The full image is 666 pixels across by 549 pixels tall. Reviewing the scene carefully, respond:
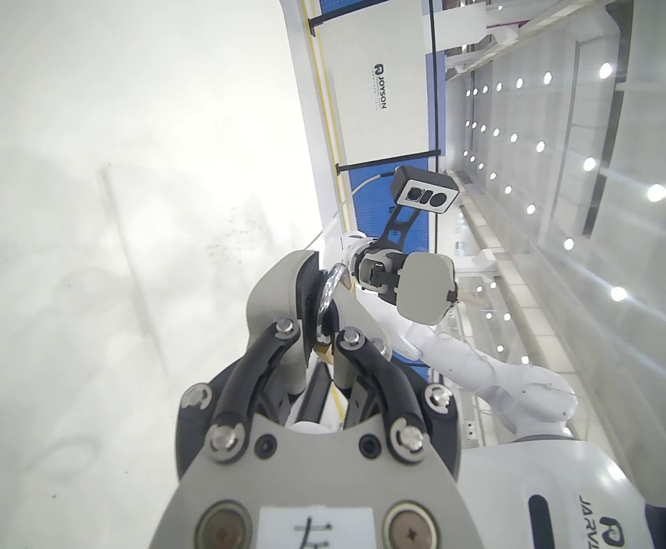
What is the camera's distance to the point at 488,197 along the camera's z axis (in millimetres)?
7143

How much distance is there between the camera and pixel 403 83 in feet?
7.895

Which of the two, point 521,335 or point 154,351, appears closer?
point 154,351

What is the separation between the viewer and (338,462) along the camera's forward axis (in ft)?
0.175

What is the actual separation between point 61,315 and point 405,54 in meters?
3.138

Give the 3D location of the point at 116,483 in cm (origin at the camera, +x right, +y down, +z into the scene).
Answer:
(-17.7, 17.8, 19.2)

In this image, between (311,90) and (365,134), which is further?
(365,134)

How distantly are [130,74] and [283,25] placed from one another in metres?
0.409

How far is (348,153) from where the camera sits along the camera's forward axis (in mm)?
2997

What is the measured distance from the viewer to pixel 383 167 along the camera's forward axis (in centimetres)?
295.2

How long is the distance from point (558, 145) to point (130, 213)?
24.608 ft

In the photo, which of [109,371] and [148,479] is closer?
[109,371]

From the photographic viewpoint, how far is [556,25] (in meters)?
4.347

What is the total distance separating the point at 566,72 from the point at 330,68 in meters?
5.558

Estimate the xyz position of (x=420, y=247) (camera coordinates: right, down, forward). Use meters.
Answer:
(1.304, -0.370, 3.367)

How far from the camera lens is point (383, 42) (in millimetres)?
2257

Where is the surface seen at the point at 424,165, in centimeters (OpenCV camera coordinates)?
(113.9, -124.4, 279.5)

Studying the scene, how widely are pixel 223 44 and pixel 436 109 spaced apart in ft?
9.331

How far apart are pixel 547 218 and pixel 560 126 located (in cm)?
198.7

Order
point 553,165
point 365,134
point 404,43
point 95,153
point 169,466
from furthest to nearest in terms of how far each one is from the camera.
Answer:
1. point 553,165
2. point 365,134
3. point 404,43
4. point 169,466
5. point 95,153

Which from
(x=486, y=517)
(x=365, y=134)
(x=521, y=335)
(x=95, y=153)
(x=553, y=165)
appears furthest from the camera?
(x=521, y=335)

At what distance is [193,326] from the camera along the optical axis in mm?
272

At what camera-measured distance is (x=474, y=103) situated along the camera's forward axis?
691.7cm
